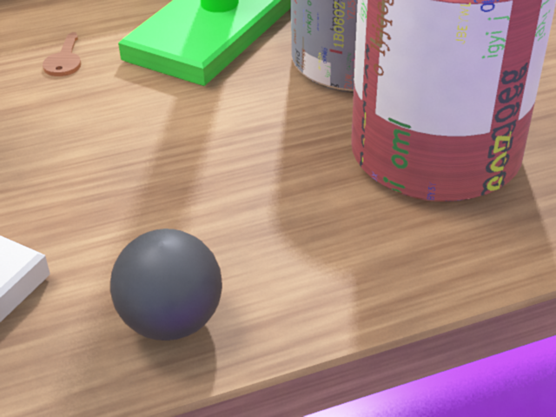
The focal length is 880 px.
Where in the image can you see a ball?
[166, 284]

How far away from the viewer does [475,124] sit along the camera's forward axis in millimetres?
370

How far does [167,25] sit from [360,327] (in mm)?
233

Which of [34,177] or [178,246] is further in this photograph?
[34,177]

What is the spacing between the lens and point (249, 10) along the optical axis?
511 mm

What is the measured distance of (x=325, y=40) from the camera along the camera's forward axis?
45.3 cm

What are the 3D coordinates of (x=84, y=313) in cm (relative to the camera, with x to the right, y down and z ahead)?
(-7.8, 4.2, 35.8)

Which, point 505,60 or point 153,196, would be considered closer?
point 505,60

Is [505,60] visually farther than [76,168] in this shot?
No

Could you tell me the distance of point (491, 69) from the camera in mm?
353

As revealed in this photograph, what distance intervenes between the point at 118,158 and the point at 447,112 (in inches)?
6.46

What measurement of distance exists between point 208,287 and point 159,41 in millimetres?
205

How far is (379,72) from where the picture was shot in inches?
14.64

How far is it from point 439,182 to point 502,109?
0.043 meters

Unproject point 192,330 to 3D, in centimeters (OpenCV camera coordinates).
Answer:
(-3.2, 4.6, 33.1)

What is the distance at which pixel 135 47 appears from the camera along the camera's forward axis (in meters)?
0.487

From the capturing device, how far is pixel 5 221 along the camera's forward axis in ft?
1.315

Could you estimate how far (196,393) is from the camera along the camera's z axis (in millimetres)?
327
